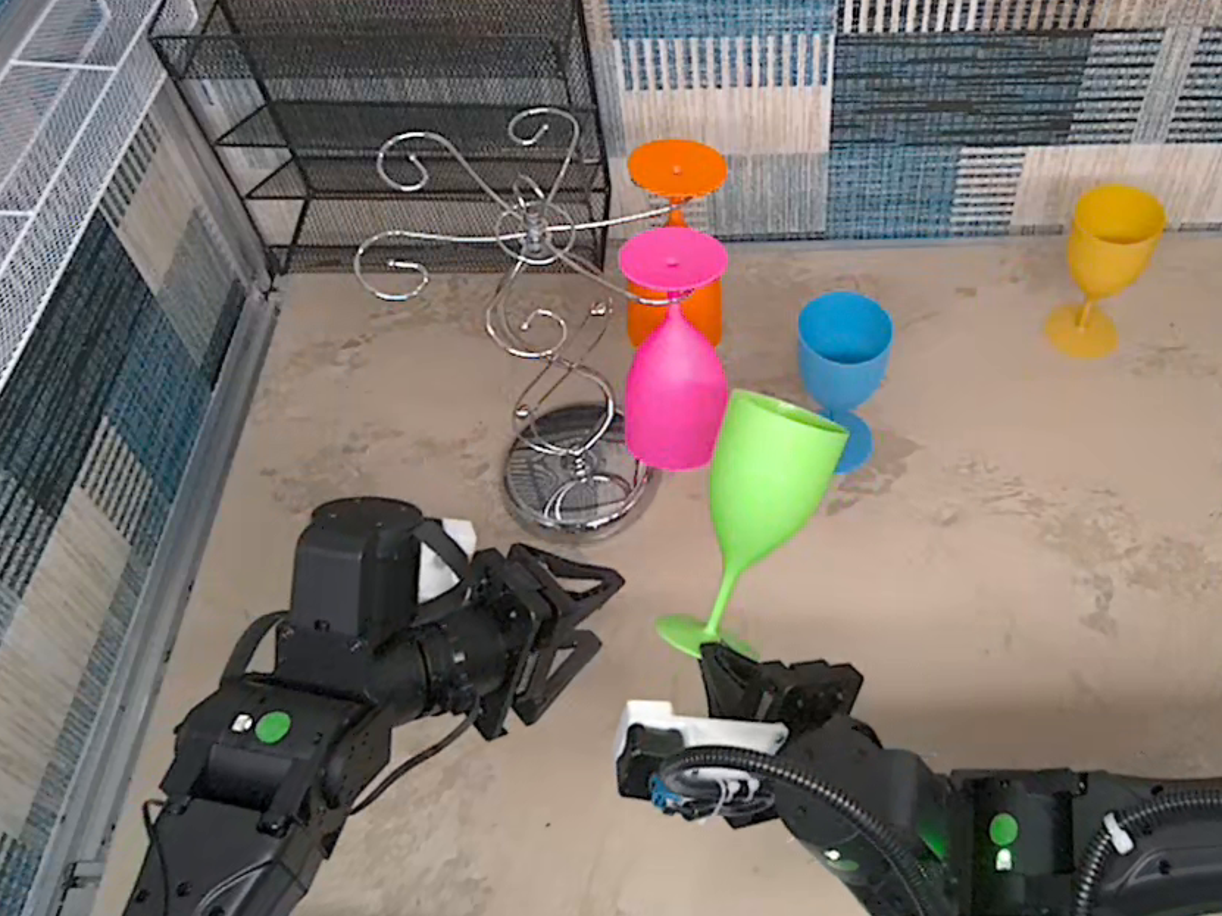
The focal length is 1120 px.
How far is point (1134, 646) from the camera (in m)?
0.946
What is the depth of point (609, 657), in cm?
93.4
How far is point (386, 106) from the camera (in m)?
1.127
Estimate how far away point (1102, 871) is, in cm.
51.4
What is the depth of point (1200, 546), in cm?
100.7
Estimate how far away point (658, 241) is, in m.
0.799
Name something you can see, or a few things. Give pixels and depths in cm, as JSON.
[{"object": "yellow plastic wine glass", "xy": [1112, 240], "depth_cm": 102.4}]
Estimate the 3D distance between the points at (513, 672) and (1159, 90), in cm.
87.9
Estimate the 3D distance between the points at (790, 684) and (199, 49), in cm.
72.4
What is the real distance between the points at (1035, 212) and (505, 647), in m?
0.837
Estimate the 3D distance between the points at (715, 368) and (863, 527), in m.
0.292
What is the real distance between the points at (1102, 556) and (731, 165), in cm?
55.2
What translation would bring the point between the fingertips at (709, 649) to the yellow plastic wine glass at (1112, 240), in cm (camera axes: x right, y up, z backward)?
35.8, 29.7, -29.7
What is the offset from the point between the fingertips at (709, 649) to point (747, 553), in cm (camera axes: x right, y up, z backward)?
2.5, 6.0, -1.2
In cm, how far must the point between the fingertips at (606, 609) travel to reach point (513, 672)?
10.4
